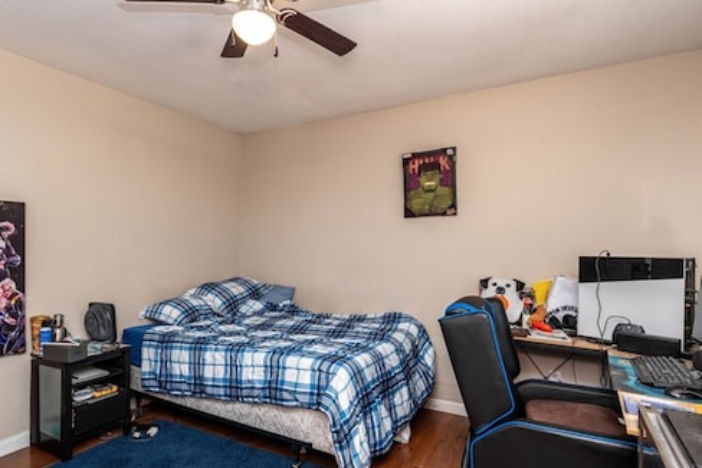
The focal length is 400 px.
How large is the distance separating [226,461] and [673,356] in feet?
8.55

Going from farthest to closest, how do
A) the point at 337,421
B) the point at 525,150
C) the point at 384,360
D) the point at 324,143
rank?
the point at 324,143
the point at 525,150
the point at 384,360
the point at 337,421

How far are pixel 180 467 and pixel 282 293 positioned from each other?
75.5 inches

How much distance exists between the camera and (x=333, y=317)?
363 cm

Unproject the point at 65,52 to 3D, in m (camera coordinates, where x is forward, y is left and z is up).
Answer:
(2.54, 1.92, 1.22)

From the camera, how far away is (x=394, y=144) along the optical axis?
12.5ft

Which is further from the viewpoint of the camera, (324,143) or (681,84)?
(324,143)

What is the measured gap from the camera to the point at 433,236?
142 inches

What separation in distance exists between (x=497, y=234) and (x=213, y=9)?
2.60 metres

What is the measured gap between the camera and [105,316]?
110 inches

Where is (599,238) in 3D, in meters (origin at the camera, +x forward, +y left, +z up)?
(3.10, -1.77, -0.04)

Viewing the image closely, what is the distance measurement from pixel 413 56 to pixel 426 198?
4.00 feet

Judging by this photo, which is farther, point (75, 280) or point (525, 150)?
point (525, 150)

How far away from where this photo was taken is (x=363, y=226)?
3918 mm

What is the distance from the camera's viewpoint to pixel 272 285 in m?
4.19

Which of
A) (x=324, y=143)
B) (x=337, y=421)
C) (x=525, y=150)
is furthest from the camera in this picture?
(x=324, y=143)

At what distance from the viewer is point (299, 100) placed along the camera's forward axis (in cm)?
355

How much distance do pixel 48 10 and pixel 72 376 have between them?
2188mm

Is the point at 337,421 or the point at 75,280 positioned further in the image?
the point at 75,280

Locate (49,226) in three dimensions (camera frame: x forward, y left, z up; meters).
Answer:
(2.67, 2.18, 0.05)

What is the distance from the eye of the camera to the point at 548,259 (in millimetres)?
3234

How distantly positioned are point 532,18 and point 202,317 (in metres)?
3.16

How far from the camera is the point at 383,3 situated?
2186 millimetres
